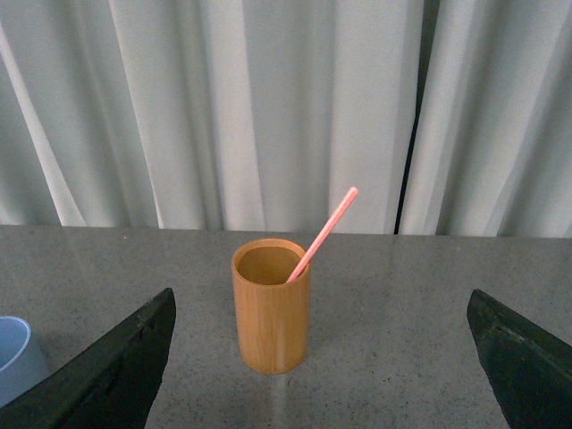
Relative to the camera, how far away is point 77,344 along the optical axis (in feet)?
1.411

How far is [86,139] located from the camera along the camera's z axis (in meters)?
0.589

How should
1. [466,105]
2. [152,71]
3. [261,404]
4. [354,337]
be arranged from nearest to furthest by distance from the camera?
[261,404], [354,337], [152,71], [466,105]

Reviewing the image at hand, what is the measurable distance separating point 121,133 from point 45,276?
26.7cm

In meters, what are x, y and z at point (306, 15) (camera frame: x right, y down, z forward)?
(0.027, -0.282, 0.490)

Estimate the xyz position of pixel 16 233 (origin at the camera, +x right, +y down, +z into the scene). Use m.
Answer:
(-0.503, 0.027, 0.656)

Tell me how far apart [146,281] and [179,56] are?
1.110 ft

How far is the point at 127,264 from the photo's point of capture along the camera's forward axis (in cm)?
57.4

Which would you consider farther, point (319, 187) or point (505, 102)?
point (319, 187)

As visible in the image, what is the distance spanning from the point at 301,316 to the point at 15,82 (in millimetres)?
536

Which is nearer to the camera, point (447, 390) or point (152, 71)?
point (447, 390)

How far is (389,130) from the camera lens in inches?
21.25

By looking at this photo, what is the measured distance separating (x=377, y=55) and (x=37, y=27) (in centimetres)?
47.1

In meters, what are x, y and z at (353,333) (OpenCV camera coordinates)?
(0.083, 0.143, 0.441)

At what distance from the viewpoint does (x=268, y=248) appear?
1.259 feet

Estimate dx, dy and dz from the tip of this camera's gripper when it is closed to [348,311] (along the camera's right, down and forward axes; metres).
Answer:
(0.075, 0.101, 0.376)

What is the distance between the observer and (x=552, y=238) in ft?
2.082

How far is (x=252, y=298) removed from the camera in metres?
0.335

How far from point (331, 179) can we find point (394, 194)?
114mm

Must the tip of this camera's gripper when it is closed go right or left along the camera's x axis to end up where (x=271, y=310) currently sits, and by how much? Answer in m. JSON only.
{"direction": "left", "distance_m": 0.022}

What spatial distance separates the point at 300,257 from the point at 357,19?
32.4 centimetres

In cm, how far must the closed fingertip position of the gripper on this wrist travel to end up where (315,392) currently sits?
31.5

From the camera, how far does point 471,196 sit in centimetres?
61.8

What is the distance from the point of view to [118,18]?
1.545 feet

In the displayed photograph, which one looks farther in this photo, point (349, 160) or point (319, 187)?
point (319, 187)

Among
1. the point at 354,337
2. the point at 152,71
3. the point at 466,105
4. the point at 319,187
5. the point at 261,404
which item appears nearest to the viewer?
the point at 261,404

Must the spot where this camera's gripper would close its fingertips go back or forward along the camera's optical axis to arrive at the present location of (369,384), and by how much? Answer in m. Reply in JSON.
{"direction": "forward", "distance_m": 0.279}
